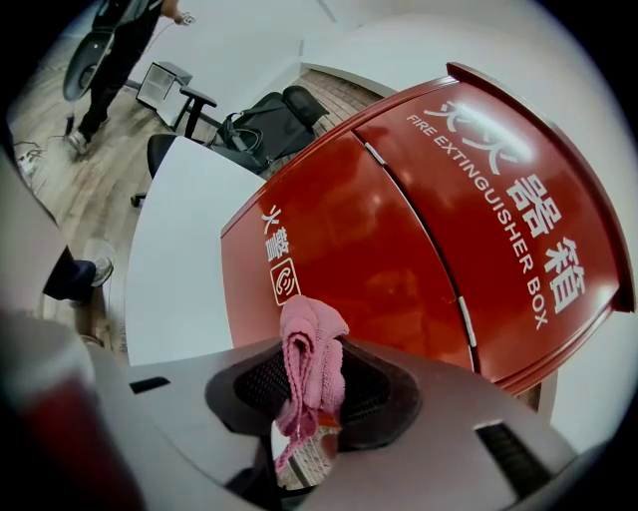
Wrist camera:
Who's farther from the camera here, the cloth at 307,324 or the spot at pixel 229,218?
The spot at pixel 229,218 is more distant.
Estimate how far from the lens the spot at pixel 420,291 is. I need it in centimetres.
The spot at pixel 420,291 sits about 9.4 centimetres away.
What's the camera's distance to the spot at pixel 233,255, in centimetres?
It's 23.6 centimetres away.
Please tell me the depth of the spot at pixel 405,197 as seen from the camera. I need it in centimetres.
Depth: 10.9 centimetres.
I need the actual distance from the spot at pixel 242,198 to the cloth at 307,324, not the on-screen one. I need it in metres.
About 0.447 metres, straight-line.
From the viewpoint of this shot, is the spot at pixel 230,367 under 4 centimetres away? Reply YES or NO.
NO.
